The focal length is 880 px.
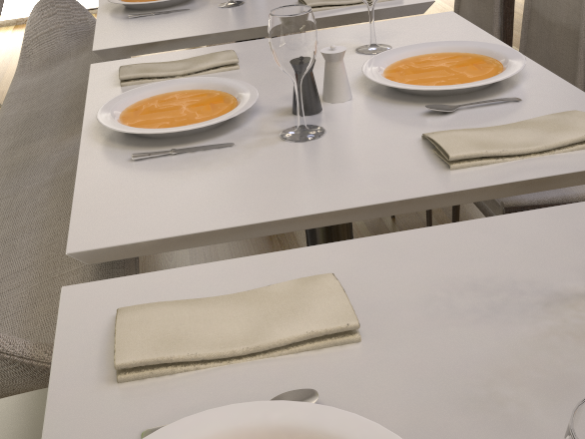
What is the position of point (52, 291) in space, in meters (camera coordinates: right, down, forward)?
(-0.46, 0.14, 1.70)

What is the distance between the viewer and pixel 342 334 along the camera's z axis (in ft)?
3.33

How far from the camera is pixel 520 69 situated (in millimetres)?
1696

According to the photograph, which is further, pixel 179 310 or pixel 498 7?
pixel 498 7

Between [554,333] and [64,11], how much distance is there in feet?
9.34

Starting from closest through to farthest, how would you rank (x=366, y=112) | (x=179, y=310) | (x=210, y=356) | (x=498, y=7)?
(x=210, y=356), (x=179, y=310), (x=366, y=112), (x=498, y=7)

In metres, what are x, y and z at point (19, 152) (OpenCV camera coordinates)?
(-0.79, -0.19, 2.52)

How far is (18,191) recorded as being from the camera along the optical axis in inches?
88.5

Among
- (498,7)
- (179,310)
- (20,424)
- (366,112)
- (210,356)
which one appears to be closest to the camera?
(210,356)

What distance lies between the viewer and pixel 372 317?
1.05 meters

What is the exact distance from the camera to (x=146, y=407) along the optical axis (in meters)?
0.94

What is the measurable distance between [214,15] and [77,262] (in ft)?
3.29

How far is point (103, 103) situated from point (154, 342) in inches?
38.5

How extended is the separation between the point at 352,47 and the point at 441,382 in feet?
4.11

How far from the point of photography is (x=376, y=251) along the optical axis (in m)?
1.19

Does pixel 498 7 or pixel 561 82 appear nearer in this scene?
pixel 561 82

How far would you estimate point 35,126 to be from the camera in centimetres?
269

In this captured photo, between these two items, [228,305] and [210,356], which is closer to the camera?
[210,356]

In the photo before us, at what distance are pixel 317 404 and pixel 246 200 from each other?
1.79ft

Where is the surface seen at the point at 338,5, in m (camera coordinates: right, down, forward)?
(0.13, -0.60, 2.43)

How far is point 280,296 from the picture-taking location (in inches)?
42.6

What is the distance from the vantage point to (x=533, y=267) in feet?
3.68

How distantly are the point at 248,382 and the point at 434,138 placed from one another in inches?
25.5
